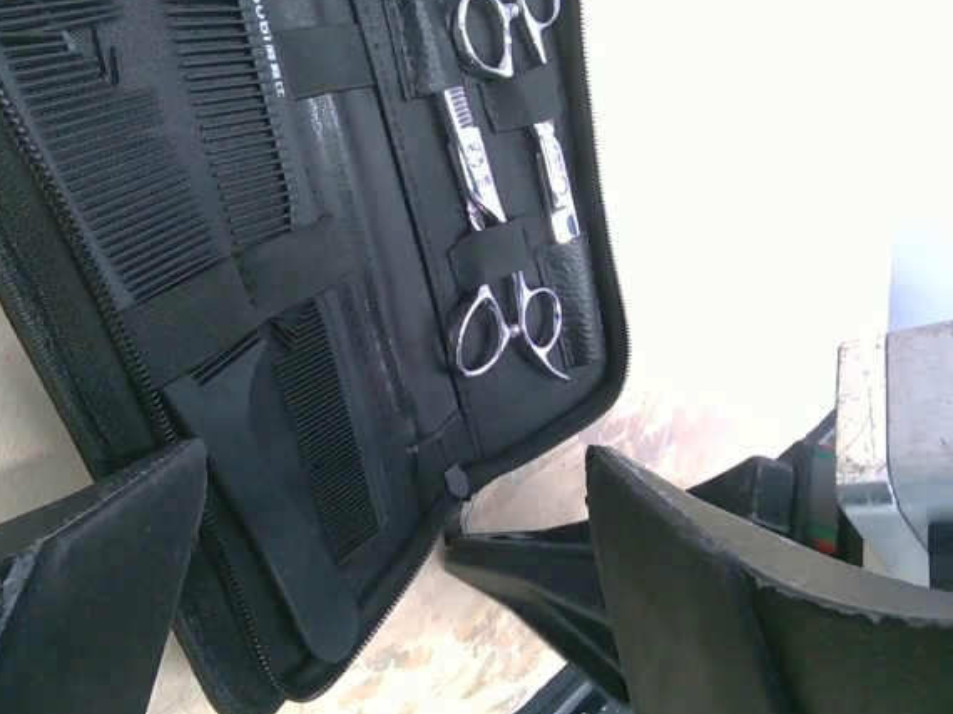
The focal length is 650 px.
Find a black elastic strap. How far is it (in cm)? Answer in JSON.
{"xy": [323, 57], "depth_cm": 18.2}
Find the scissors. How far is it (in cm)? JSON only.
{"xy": [482, 196], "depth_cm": 22.3}
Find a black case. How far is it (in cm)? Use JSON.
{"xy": [186, 154], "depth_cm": 15.2}
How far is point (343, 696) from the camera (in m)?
0.228
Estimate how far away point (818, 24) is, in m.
0.408
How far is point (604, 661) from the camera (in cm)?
21.9
